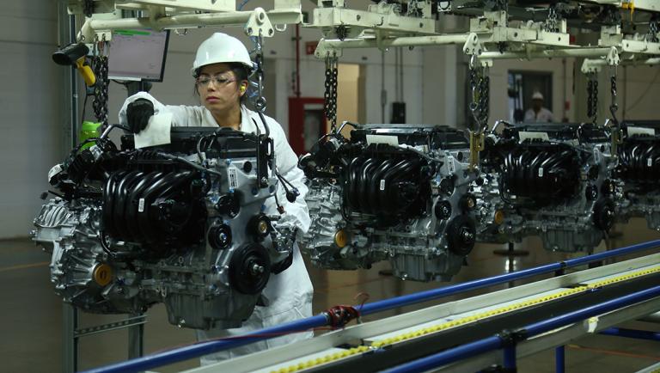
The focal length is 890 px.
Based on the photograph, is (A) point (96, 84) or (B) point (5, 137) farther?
(B) point (5, 137)

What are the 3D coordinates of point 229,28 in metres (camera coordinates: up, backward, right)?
(2.41, -13.55, -1.54)

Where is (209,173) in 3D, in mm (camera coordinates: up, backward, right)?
(67, -4438, -604)

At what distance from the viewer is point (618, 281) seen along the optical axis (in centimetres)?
489

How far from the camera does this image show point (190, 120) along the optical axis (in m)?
4.61

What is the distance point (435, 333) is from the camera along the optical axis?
3711mm

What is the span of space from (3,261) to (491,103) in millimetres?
10939

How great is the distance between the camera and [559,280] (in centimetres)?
482

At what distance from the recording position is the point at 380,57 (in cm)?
1652

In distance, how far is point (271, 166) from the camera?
451 centimetres

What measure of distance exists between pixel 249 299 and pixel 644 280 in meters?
2.14

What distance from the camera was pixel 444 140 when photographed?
6.94 metres

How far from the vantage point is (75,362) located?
5.34m

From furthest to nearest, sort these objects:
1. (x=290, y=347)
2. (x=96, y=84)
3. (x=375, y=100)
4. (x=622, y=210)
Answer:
(x=375, y=100), (x=622, y=210), (x=96, y=84), (x=290, y=347)

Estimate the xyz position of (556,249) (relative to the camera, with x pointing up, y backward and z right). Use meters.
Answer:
(-0.60, -8.37, 2.13)

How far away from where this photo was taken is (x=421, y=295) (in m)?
4.04

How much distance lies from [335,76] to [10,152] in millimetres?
7088

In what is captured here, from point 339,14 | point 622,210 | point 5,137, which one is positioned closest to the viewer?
point 339,14

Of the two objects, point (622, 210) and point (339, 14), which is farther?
point (622, 210)

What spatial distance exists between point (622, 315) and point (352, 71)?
44.6 ft

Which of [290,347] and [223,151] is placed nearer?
[290,347]

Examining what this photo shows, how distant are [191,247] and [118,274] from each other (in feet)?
1.54

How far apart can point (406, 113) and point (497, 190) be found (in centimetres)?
949
